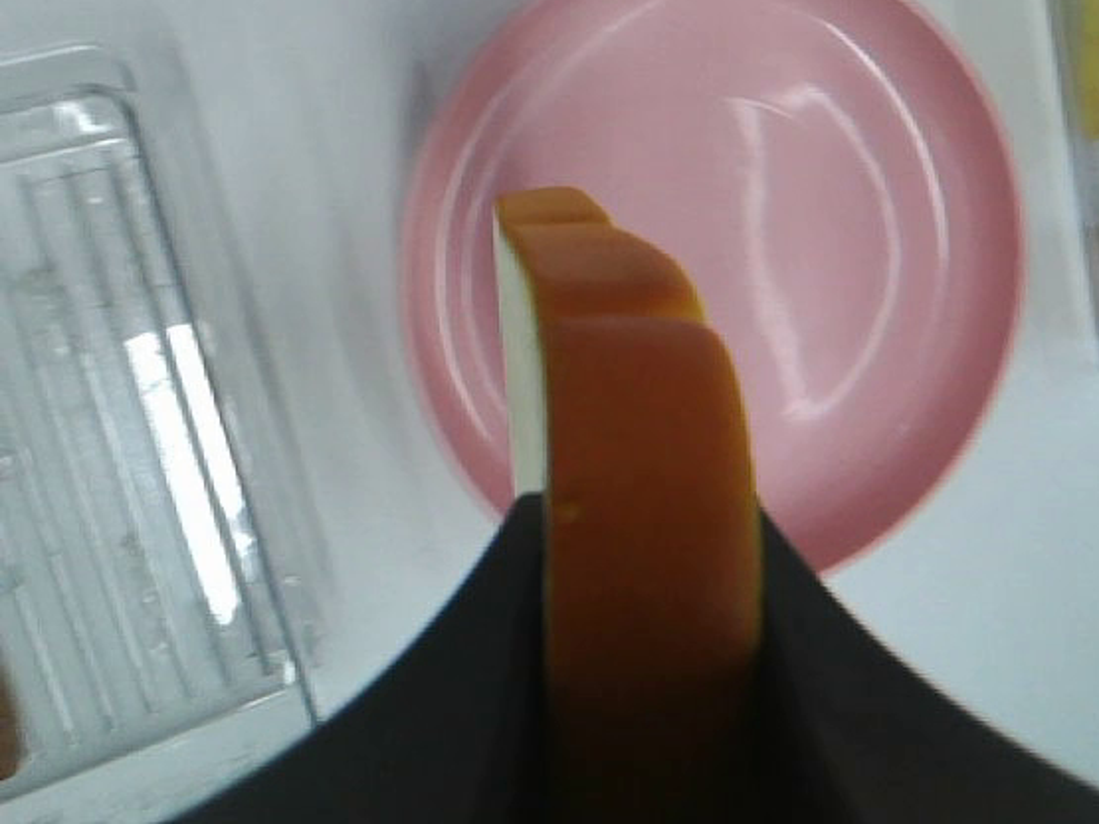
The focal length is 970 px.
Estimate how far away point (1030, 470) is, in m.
0.378
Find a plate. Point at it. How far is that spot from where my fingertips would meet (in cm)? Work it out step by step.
Where the fingertips would meet: pixel (629, 562), depth ≈ 12.1 cm
Plate: pixel (763, 111), depth ≈ 32.7 cm
Forward = object depth − fingertip depth = 32.7 − 12.1 = 20.6 cm
Right of the fingertips ≈ 4.5 cm
Down from the fingertips ≈ -9.6 cm
Total distance = √(forward² + right² + down²) = √(20.6² + 4.5² + (-9.6)²) = 23.2 cm
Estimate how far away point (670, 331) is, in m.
0.093
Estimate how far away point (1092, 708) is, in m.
0.396
